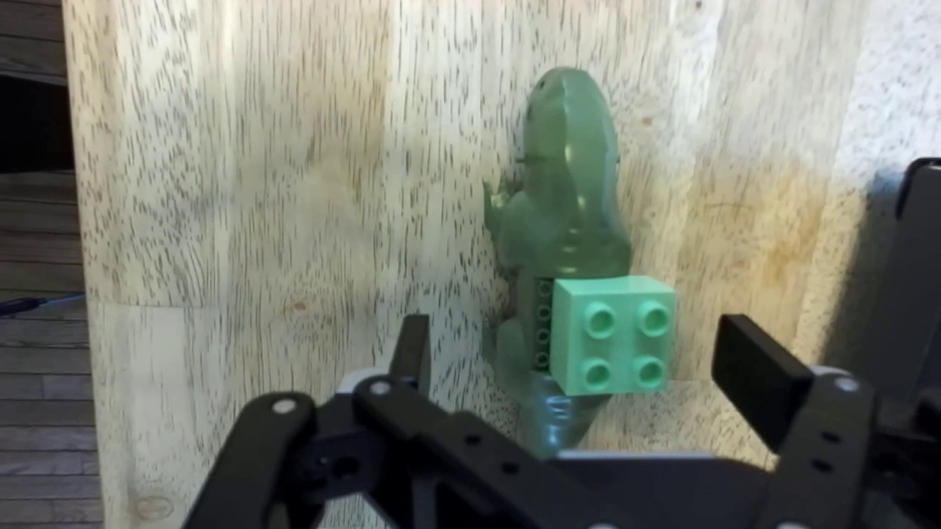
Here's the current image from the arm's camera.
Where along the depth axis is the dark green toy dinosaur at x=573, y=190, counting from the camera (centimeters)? In this image, the depth of the dark green toy dinosaur at x=573, y=190 is roughly 16.6 centimeters.
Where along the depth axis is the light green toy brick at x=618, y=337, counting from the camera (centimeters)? In this image, the depth of the light green toy brick at x=618, y=337 is roughly 15.5 centimeters.
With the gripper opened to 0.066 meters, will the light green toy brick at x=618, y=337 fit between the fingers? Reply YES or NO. YES.
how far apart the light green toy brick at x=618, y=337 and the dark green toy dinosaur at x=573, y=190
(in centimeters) The straight-line distance between the light green toy brick at x=618, y=337 and the dark green toy dinosaur at x=573, y=190 is 4.7 centimeters.
